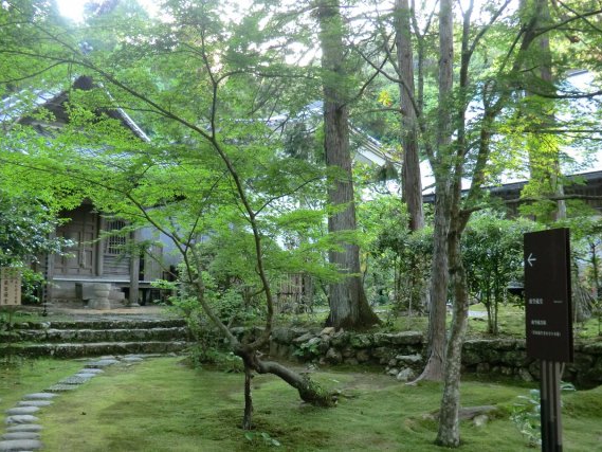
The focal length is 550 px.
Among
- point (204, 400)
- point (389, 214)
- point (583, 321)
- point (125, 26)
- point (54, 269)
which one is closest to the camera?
point (125, 26)

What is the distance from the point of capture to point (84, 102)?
16.2 feet

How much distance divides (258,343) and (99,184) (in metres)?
2.18

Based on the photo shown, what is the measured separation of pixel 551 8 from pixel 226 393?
21.6 feet

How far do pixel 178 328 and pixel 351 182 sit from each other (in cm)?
489

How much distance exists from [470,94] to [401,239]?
5221mm

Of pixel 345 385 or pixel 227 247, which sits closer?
pixel 227 247

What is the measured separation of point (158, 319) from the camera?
12.4 metres

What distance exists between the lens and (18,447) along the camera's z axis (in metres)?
4.47

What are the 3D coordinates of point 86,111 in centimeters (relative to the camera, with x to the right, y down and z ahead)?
(-210, -112, 533)

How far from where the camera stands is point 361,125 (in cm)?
1321

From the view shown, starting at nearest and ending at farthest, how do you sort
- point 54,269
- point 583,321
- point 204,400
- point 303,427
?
point 303,427 < point 204,400 < point 583,321 < point 54,269

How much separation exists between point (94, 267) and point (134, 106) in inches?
479

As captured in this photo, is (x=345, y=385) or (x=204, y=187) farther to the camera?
(x=345, y=385)

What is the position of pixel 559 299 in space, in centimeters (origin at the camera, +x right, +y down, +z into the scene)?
(160, 45, 346)

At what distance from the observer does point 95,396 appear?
6.92 meters

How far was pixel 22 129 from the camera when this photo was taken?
7.45 meters

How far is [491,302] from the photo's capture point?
8.83 metres

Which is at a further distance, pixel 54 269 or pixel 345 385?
pixel 54 269

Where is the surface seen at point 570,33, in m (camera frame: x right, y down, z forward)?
(3.38, -2.41, 6.99)

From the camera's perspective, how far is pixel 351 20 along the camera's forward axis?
316 inches

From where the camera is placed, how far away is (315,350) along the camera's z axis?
953cm

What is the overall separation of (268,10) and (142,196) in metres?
2.39
